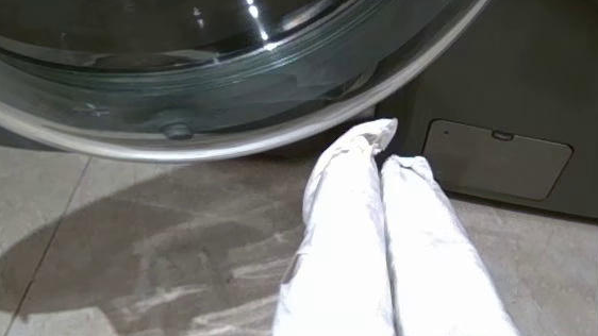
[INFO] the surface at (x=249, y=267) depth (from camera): 88 centimeters
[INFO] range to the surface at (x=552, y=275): 88 centimeters
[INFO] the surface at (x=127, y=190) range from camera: 95 centimeters
